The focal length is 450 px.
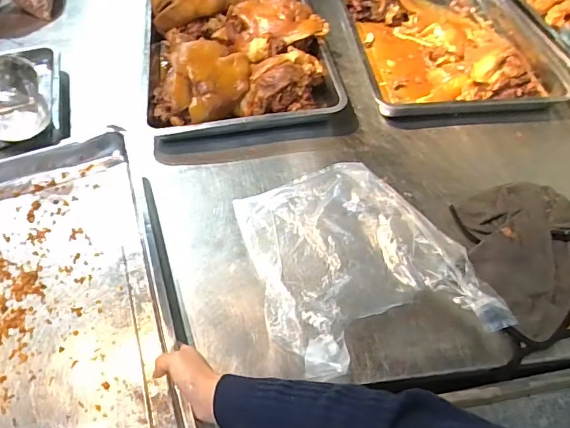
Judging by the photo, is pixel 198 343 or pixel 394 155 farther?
pixel 394 155

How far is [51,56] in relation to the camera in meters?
0.947

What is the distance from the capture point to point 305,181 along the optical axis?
0.787 m

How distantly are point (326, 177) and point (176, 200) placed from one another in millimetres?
263

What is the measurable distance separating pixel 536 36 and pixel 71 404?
1202 mm

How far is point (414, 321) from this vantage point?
2.127 feet

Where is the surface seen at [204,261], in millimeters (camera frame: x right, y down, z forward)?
(-129, 75, 709)

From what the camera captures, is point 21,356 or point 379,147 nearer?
point 21,356

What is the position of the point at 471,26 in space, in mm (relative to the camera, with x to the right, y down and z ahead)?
(450, -454, 1097)

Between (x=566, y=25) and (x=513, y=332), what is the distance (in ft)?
2.798

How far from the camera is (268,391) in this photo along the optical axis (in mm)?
452

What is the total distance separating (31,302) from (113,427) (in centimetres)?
23.3

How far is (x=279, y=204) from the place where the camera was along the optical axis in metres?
0.761

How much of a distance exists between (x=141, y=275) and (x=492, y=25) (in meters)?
1.018

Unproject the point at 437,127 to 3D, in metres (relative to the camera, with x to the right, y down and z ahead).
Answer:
(0.300, -0.171, 0.900)

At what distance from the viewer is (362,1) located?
3.572ft

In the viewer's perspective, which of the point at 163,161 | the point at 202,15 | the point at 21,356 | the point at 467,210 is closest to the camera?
the point at 21,356

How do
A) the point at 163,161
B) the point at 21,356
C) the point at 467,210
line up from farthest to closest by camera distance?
the point at 163,161
the point at 467,210
the point at 21,356

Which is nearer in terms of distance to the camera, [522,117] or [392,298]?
[392,298]

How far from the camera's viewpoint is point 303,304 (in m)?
0.657

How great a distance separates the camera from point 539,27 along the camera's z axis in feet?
3.570

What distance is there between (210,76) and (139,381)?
1.809 feet

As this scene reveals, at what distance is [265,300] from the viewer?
0.658 m
